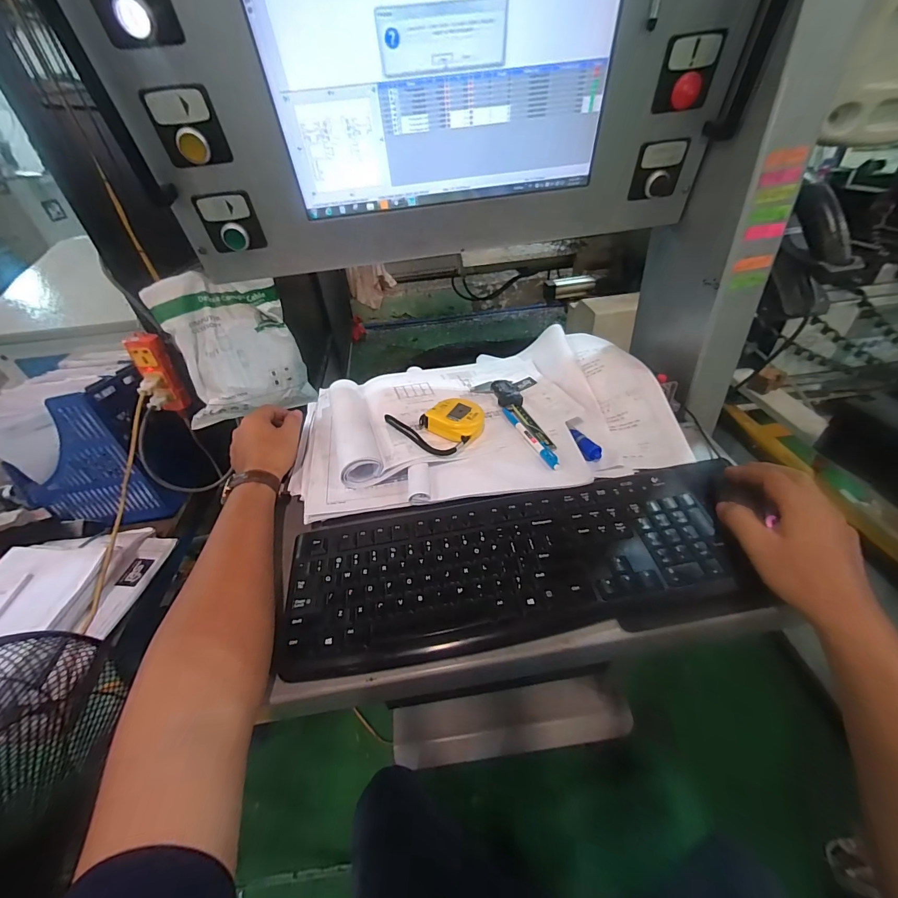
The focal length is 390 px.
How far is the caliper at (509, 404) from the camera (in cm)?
54.5
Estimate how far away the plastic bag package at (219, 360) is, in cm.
69.7
